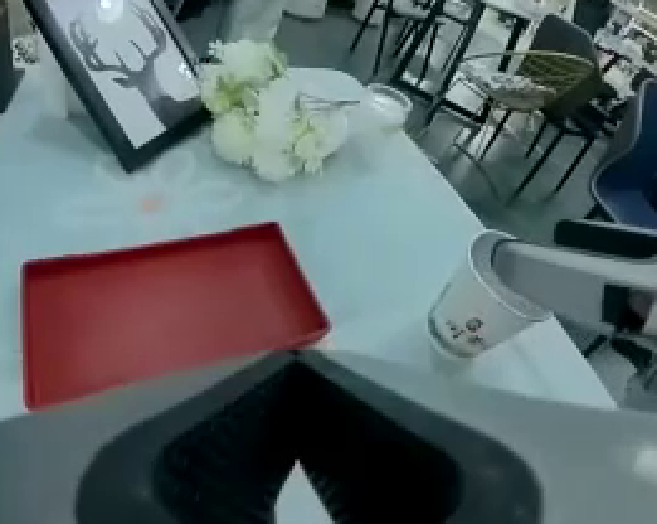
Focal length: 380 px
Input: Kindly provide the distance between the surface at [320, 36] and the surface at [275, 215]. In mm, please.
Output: They're about 2509 millimeters apart.
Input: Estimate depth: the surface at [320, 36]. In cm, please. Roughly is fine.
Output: About 233 centimeters from the camera.
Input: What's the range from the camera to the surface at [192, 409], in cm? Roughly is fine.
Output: Roughly 8 centimeters.
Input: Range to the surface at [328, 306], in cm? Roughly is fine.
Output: Looks like 30 centimeters.
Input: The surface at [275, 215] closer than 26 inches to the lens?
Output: Yep.
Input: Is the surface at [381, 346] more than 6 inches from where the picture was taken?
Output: Yep.
